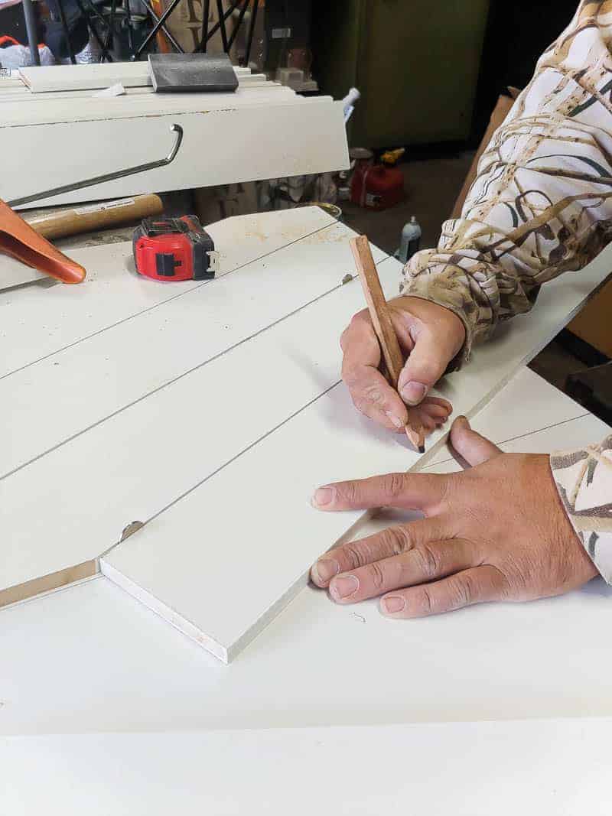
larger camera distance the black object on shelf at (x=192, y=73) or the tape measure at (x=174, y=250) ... The black object on shelf.
